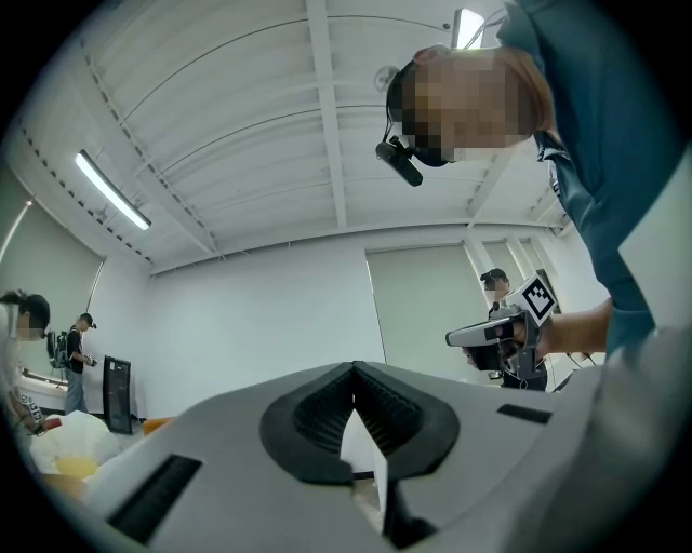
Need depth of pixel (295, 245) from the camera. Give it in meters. 2.11
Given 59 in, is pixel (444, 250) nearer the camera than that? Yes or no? No
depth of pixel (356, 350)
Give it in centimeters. 150
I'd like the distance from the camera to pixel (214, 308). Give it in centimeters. 179
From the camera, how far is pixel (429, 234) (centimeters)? 206
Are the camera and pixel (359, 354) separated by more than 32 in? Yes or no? Yes
